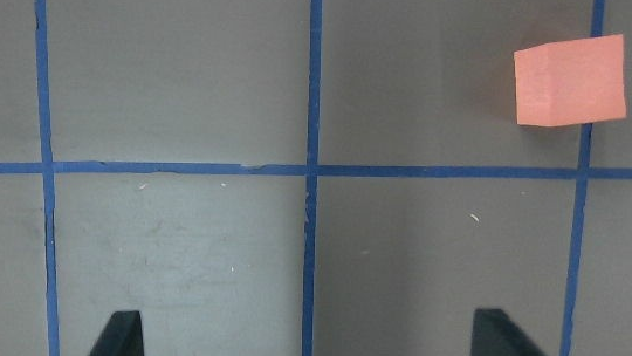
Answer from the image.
Query: Along the approach axis only, how far from the fingertips to the orange block?
Result: roughly 28.0 centimeters
Query: For the orange block, what's the left/right correction for the gripper?
Result: right by 21.1 centimeters
Query: Looking at this wrist-camera photo, should the end effector go up or down to be pointed right at the orange block?
Result: up
